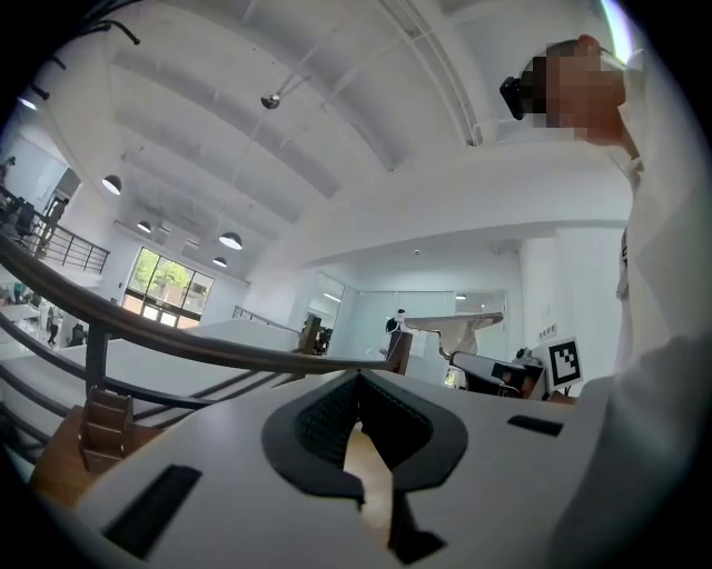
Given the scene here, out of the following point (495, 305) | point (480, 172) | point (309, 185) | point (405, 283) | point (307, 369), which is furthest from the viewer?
point (405, 283)

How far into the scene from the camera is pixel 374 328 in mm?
3772

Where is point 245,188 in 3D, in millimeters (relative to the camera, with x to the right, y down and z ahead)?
(-2560, -2301, 3117)

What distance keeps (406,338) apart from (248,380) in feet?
6.214

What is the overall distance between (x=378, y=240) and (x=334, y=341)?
9.426ft

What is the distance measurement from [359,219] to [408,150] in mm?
1278

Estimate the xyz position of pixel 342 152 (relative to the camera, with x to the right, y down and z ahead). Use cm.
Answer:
(-23.5, -217.5, 226.3)

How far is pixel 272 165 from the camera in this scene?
2.590 meters

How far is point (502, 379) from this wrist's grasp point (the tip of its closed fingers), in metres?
0.207

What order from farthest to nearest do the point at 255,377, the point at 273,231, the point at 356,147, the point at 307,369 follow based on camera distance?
the point at 273,231 → the point at 356,147 → the point at 255,377 → the point at 307,369

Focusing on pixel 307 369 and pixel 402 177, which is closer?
pixel 307 369

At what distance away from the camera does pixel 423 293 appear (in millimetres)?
3332

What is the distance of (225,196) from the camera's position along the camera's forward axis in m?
3.259

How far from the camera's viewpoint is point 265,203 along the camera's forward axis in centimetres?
347.3

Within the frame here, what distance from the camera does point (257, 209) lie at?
11.936 ft

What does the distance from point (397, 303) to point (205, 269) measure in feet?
22.119

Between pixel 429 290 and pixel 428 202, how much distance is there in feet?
6.703

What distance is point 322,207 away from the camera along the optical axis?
325.9 cm

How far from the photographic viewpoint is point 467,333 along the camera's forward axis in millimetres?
240

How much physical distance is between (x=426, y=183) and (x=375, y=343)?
3.159 m

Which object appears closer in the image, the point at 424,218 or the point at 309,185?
the point at 424,218

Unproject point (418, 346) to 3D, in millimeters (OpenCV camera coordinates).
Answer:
(1195, 1123, 3038)

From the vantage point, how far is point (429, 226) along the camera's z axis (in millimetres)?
1471

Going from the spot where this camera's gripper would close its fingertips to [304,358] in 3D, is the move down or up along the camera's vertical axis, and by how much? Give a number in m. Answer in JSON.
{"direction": "down", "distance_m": 0.249}

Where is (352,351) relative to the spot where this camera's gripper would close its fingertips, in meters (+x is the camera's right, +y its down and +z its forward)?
(-0.121, 1.487, 3.798)

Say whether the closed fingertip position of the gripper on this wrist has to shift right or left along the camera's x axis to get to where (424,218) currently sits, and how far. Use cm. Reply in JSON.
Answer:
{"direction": "right", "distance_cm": 66.7}

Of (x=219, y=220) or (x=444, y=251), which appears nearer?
(x=444, y=251)
